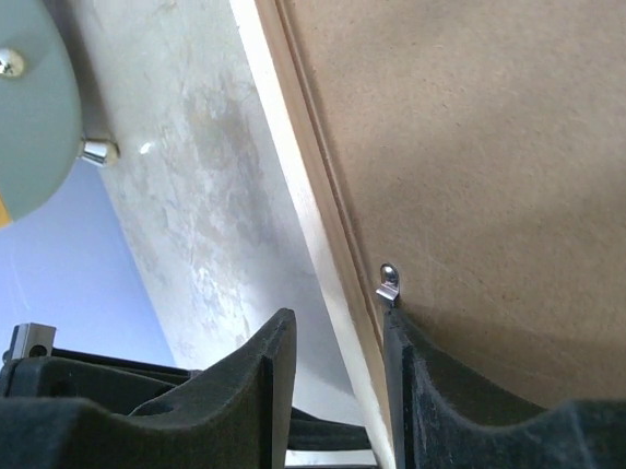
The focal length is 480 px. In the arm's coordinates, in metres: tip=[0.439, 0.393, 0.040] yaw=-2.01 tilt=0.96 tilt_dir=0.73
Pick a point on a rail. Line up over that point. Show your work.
Rail: at (310, 197)
Going straight down, the gripper lands at: (372, 303)
Gap right in the image ≈ -0.025 m
Gap up in the image ≈ 0.031 m
Image right, in the arm's axes = (cos(yaw), sin(yaw)) = (cos(-2.01), sin(-2.01)) = (-0.425, -0.905)
Image up, in the arm's axes = (-sin(yaw), cos(yaw)) = (0.905, -0.425)
Move = gap right × image right + gap up × image up = -0.025 × (-0.425, -0.905) + 0.031 × (0.905, -0.425) = (0.039, 0.009) m
Target = tip + move = (0.439, 0.393) + (0.039, 0.009) = (0.478, 0.402) m
Distance to move = √(0.039² + 0.009²) = 0.040 m
Lined up before the move (within 0.02 m)? 0.040 ≥ 0.02, so no
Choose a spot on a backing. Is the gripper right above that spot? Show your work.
Backing: at (583, 164)
Going straight down, the gripper lands at: (372, 303)
Gap right in the image ≈ 0.053 m
Gap up in the image ≈ 0.061 m
Image right, in the arm's axes = (cos(yaw), sin(yaw)) = (cos(-2.01), sin(-2.01)) = (-0.425, -0.905)
Image up, in the arm's axes = (-sin(yaw), cos(yaw)) = (0.905, -0.425)
Move = gap right × image right + gap up × image up = 0.053 × (-0.425, -0.905) + 0.061 × (0.905, -0.425) = (0.033, -0.074) m
Target = tip + move = (0.439, 0.393) + (0.033, -0.074) = (0.472, 0.319) m
Distance to move = √(0.033² + (-0.074)²) = 0.081 m
Lined up (within 0.02 m)? 0.081 ≥ 0.02, so no
